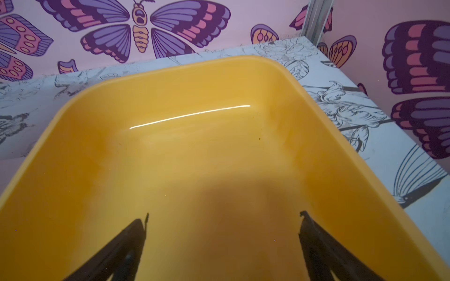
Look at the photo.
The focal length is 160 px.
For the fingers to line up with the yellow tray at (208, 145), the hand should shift 1.8 centimetres to the left.
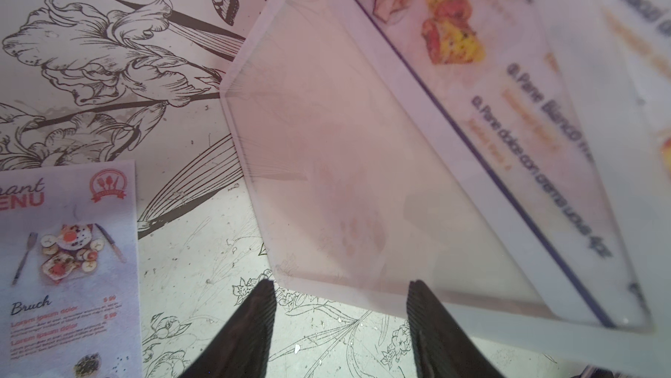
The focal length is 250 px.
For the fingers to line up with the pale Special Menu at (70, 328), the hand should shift 17.3 centimetres to the left.
